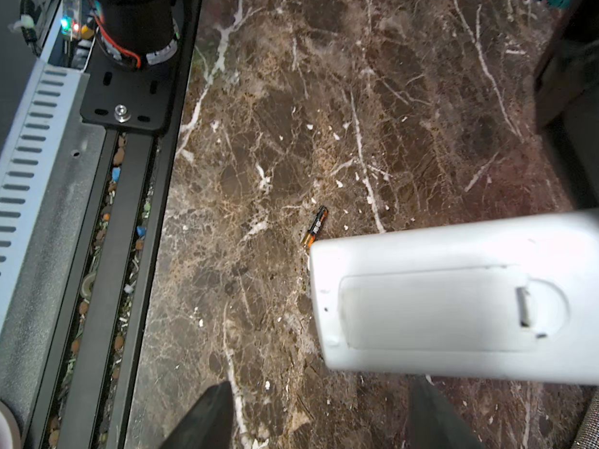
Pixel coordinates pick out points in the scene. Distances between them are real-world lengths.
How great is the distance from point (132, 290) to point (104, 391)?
70 mm

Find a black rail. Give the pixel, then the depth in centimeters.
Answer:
(130, 218), 28.9 centimeters

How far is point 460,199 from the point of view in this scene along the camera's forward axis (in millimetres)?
367

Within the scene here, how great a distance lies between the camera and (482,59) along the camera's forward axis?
17.87 inches

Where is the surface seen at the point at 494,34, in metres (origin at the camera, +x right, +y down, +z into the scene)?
(0.304, -0.277, 0.479)

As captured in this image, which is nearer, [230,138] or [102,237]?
[102,237]

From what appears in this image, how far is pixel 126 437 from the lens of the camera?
240 mm

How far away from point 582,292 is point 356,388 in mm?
227

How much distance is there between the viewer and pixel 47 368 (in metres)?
0.243

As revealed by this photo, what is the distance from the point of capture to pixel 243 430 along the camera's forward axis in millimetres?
255

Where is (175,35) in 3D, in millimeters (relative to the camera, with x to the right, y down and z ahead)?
(-125, -180, 334)

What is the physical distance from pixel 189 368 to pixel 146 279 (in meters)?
0.075

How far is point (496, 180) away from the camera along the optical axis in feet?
1.269

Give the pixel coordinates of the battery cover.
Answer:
[445, 309]

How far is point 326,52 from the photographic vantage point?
39.5 cm

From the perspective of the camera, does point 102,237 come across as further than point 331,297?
Yes

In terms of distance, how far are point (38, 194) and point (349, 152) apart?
0.932 feet

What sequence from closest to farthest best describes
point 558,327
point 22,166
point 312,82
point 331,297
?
1. point 558,327
2. point 331,297
3. point 22,166
4. point 312,82

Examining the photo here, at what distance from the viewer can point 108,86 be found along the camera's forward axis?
312 millimetres
